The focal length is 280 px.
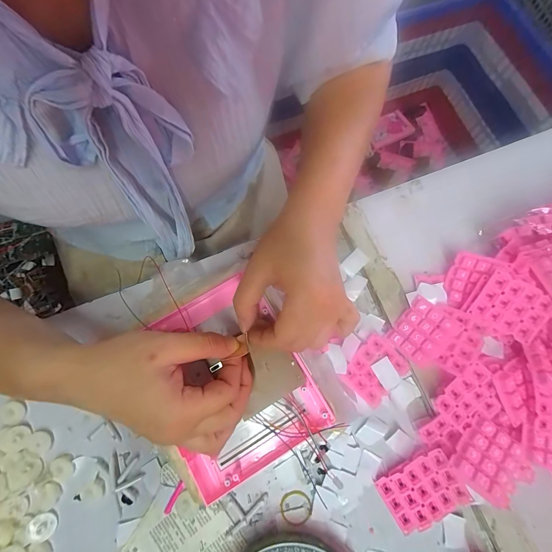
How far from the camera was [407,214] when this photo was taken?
1.099ft

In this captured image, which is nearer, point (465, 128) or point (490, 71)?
point (490, 71)

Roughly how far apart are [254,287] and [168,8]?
6.94 inches

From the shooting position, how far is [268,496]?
10.79 inches

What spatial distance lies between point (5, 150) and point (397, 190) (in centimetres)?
36.0

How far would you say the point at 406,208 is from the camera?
336 mm

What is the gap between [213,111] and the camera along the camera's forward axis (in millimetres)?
206

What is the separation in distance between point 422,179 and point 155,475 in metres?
0.44

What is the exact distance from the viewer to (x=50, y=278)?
1.944ft

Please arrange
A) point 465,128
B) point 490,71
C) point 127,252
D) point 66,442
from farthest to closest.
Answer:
point 465,128
point 490,71
point 127,252
point 66,442

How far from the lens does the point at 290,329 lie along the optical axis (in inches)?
8.39

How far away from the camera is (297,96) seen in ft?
0.98

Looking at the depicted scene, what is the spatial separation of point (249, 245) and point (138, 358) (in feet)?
0.59

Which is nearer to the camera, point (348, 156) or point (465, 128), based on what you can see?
point (348, 156)

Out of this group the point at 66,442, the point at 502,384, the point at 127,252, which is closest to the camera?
the point at 502,384

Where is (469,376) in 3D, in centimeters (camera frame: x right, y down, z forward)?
(18.3, 9.5, 26.3)

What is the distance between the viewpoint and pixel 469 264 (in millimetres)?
287

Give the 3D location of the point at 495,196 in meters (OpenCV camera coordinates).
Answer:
(0.279, -0.101, 0.354)

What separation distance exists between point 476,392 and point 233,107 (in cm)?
33.1

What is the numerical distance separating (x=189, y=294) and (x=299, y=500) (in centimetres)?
22.9

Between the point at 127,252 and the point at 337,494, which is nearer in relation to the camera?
the point at 337,494

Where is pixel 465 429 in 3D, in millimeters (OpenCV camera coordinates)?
(179, 145, 263)

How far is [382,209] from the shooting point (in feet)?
1.09
